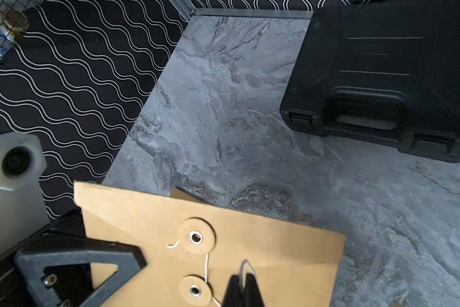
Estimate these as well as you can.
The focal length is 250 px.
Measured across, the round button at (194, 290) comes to 1 in.
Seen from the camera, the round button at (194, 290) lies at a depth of 7 in.
